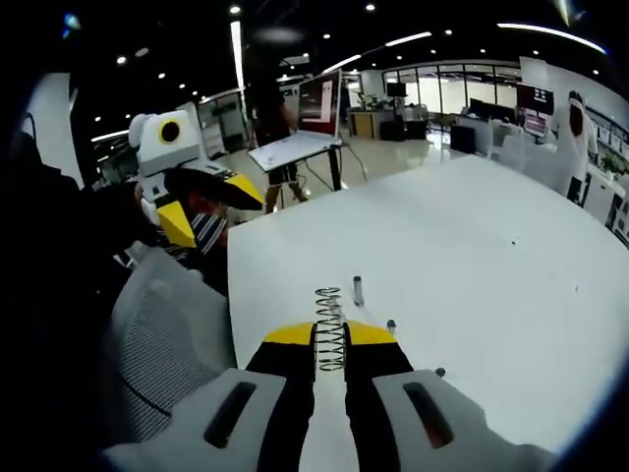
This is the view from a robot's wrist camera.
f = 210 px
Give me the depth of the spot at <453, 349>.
~213mm.
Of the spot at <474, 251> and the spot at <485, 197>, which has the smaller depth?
The spot at <474, 251>.
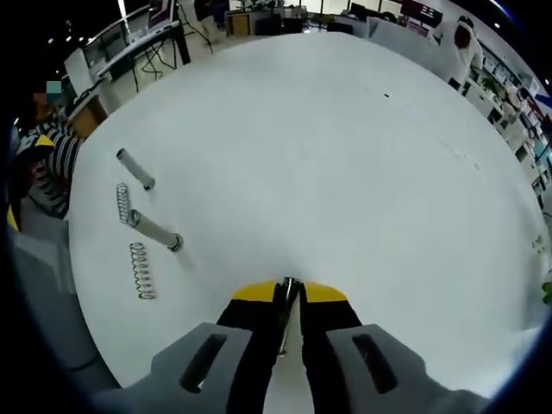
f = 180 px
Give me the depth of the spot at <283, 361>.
~98mm.
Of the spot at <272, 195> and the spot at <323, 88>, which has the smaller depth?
The spot at <272, 195>.
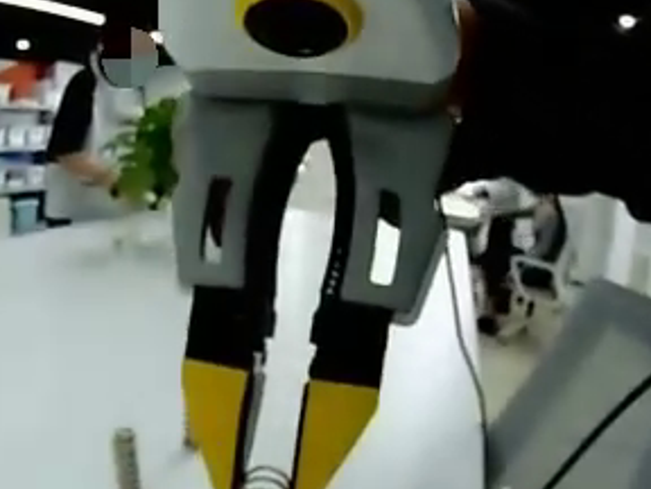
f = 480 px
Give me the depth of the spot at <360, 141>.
~143mm.
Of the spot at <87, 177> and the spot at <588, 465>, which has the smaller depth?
The spot at <588, 465>.
